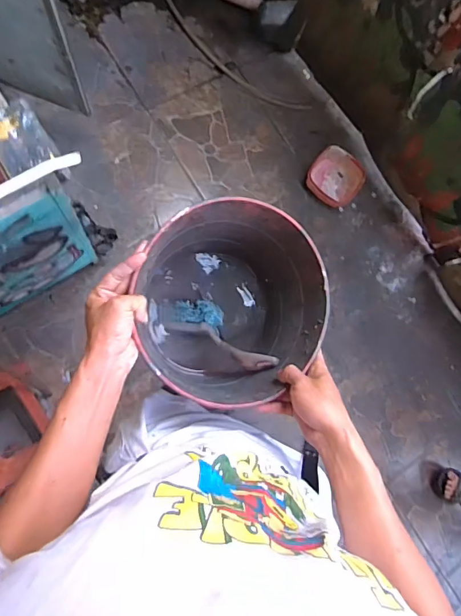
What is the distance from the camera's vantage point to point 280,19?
1628mm

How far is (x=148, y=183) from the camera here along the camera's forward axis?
1594mm

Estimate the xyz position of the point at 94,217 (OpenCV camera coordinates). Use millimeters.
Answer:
(-464, -310, 1514)

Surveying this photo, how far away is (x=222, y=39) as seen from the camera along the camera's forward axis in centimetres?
167.2

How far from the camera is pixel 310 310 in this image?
64.2 centimetres

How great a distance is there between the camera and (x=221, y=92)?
165.8 centimetres

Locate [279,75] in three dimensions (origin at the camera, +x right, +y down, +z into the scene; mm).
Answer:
(198, -943, 1797)

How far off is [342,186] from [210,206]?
123.0cm

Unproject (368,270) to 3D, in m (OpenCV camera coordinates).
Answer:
(0.523, -0.143, 1.668)

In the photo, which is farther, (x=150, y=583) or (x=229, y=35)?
(x=229, y=35)

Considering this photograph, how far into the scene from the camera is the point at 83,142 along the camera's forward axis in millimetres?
1509

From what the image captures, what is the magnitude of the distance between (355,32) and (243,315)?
120.0 centimetres

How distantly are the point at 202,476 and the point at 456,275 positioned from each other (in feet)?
5.020

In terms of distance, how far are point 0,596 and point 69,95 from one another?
1.365 metres

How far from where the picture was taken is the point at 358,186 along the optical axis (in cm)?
169.9

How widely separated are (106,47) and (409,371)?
163.0 centimetres

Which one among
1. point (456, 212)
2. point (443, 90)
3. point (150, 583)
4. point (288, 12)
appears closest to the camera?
point (150, 583)

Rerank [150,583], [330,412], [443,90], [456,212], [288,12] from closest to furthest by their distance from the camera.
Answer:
[150,583] < [330,412] < [443,90] < [456,212] < [288,12]

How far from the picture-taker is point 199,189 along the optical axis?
162.1 cm

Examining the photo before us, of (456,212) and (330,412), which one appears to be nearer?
(330,412)

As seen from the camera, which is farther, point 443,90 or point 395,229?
point 395,229

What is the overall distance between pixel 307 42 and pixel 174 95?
540mm

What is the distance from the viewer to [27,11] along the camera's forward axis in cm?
112.7
